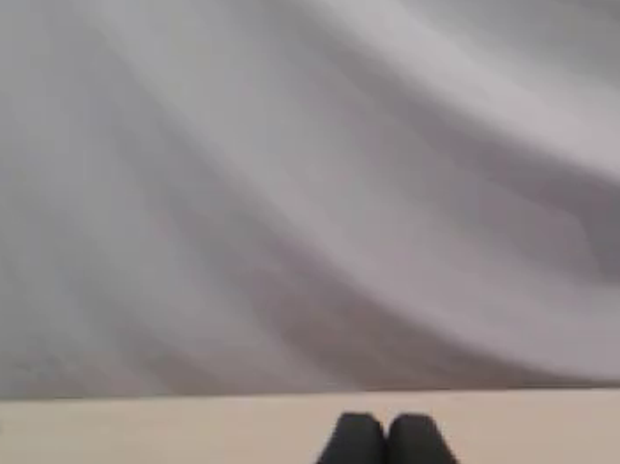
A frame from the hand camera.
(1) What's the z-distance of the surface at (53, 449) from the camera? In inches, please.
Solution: 26.2in
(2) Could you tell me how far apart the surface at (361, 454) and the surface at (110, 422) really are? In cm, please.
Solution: 63.4cm
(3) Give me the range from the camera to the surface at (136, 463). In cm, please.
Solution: 63.5cm
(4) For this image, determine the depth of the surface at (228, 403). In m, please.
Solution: 0.727m
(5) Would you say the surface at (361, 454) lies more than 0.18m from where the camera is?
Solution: no
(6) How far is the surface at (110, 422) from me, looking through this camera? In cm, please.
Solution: 70.0cm
